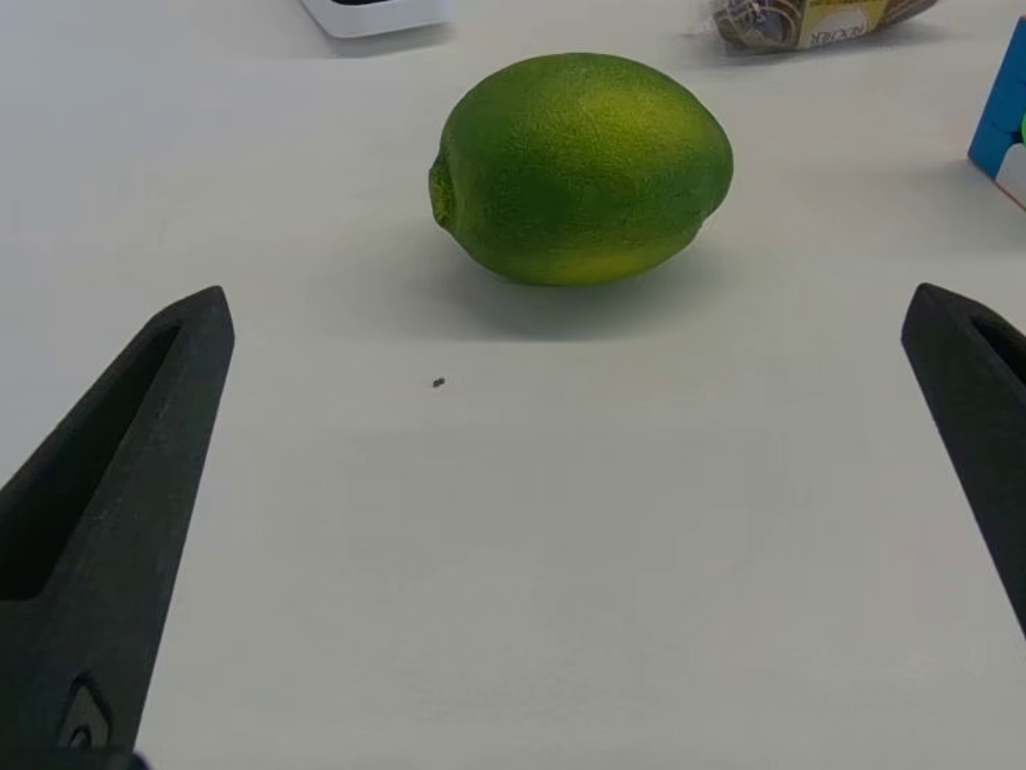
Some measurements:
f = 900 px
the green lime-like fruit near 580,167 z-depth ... 23.6 cm
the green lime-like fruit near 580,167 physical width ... 8.6 cm
